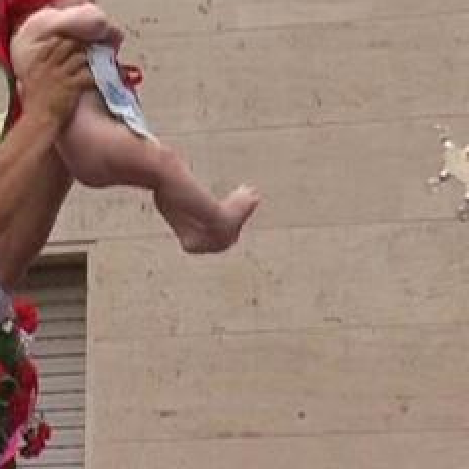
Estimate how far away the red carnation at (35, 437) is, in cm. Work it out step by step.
Endpoints: (44, 421), (24, 457)
Real span: about 7.4 cm
Span in the image = sqrt((44 - 24)^2 + (457 - 421)^2) = 41 px
Focal length: about 3440 px
Distance from the camera = focal length * real span / span in the image = 3440 * 7.4 / 41 = 620.9 cm
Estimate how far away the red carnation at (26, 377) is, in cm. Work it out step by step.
Endpoints: (26, 357), (26, 391)
Real span: about 5.9 cm
Span in the image = 391 - 357 = 34 px
Distance from the camera = focal length * real span / span in the image = 3440 * 5.9 / 34 = 596.9 cm
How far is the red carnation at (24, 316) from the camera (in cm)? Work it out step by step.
Endpoints: (28, 299), (29, 333)
Real span: about 6.2 cm
Span in the image = sqrt((29 - 28)^2 + (333 - 299)^2) = 34 px
Distance from the camera = focal length * real span / span in the image = 3440 * 6.2 / 34 = 627.3 cm
